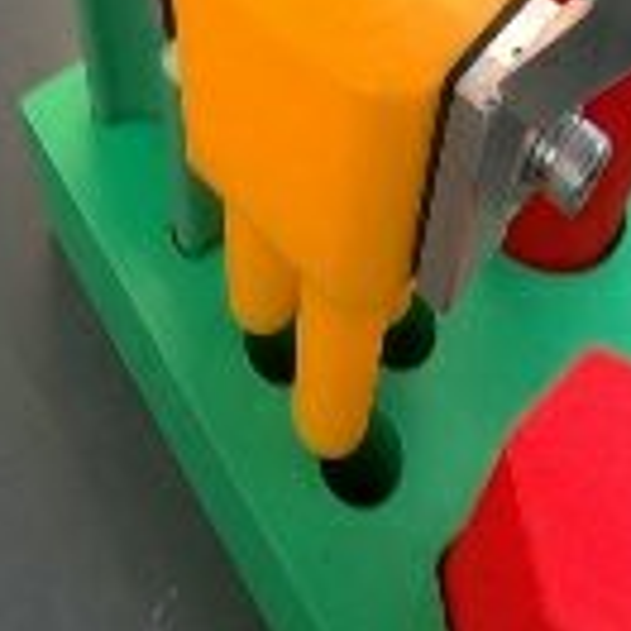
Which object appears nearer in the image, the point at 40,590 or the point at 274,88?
the point at 274,88

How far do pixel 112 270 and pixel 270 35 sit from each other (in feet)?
0.379

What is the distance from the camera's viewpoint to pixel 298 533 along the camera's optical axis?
0.183 m

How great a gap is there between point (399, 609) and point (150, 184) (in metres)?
0.115

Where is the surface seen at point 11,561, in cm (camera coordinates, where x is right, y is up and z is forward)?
(-9.2, -5.6, 22.3)

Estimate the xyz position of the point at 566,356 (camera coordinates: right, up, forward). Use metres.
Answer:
(0.069, -0.008, 0.209)

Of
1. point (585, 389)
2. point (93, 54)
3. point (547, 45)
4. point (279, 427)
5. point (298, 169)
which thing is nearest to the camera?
point (547, 45)

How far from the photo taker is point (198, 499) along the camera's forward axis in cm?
23.6

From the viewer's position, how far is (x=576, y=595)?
0.129 metres

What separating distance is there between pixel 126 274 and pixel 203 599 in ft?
0.249

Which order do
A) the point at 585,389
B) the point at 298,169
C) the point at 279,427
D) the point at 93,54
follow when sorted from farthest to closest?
the point at 93,54 → the point at 279,427 → the point at 585,389 → the point at 298,169

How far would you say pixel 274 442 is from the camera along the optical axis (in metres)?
0.192

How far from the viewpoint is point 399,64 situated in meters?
0.105

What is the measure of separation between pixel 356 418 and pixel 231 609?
0.250 feet

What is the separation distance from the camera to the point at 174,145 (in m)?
0.186

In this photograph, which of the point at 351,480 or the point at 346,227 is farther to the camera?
the point at 351,480

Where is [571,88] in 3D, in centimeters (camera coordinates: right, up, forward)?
(3.4, 2.3, 10.0)

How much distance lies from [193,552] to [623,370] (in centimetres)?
13.5

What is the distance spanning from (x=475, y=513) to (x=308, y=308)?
4.7 centimetres

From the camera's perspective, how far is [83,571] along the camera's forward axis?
0.733 ft

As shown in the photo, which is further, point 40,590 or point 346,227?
point 40,590

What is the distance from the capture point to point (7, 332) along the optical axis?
25.4cm

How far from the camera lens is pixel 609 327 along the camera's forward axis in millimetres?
214
